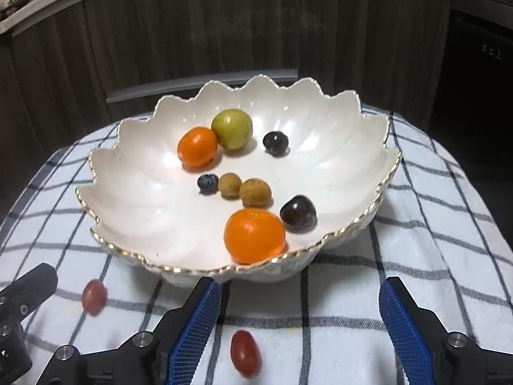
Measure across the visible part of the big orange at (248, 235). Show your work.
True size: about 4.3 cm
Opposite edges: (224, 243), (283, 224)
Size in the image = sqrt((283 - 224)^2 + (243 - 224)^2) = 62 px
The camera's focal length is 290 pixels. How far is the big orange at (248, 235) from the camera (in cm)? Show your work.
Distance from the camera = focal length * true size / size in the image = 290 * 4.3 / 62 = 20.1 cm
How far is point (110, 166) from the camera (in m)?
0.240
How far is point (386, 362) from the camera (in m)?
0.159
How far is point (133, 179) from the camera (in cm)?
26.2
